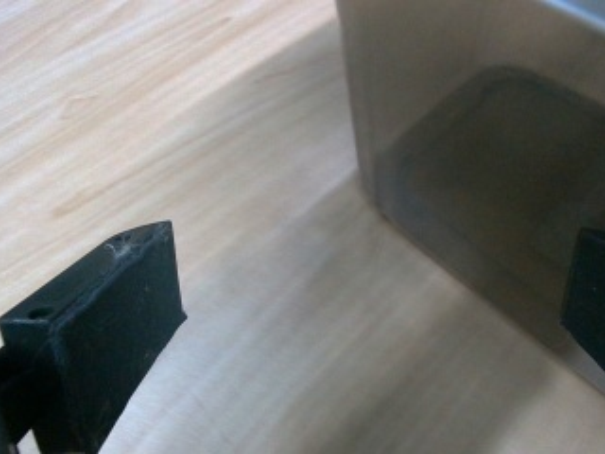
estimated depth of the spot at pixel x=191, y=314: 16.4 centimeters
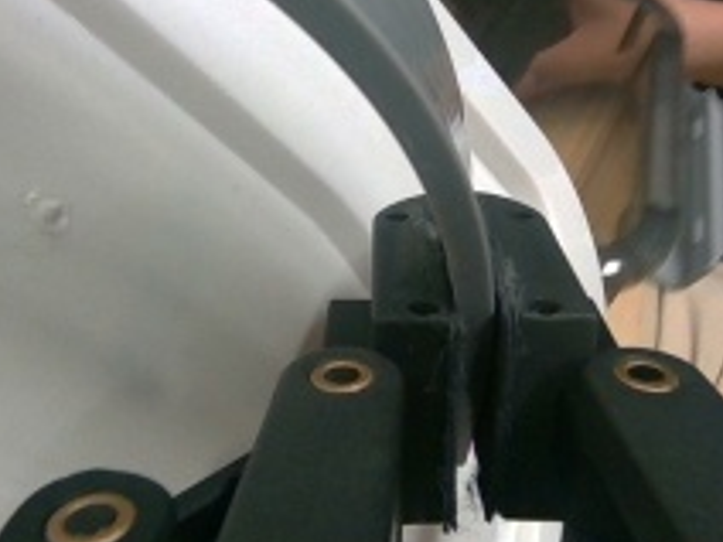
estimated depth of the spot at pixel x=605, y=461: 6.8 centimeters
